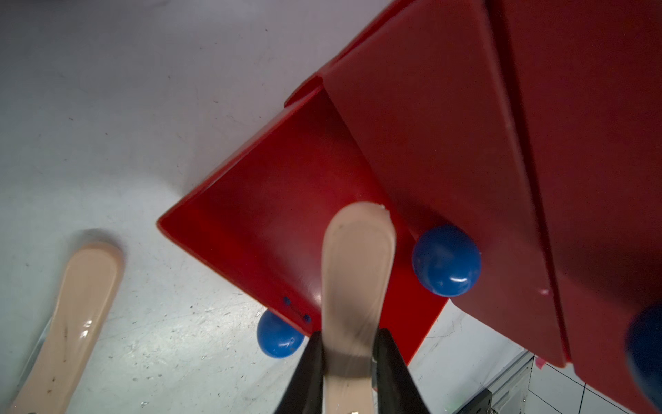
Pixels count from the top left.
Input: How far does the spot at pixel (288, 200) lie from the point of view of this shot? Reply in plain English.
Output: Measured from the camera, the spot at pixel (288, 200) is 17.5 centimetres away.
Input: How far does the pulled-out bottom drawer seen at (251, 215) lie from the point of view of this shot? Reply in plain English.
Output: Measured from the camera, the pulled-out bottom drawer seen at (251, 215) is 16.5 centimetres away.
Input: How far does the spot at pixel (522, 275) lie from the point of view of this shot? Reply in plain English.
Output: Measured from the camera, the spot at pixel (522, 275) is 9.8 centimetres away.
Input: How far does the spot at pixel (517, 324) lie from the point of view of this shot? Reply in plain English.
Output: Measured from the camera, the spot at pixel (517, 324) is 12.9 centimetres away.
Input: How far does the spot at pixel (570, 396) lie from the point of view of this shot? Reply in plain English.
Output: Measured from the camera, the spot at pixel (570, 396) is 47.6 centimetres away.
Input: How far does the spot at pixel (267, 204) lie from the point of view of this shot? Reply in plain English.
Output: Measured from the camera, the spot at pixel (267, 204) is 16.9 centimetres away.
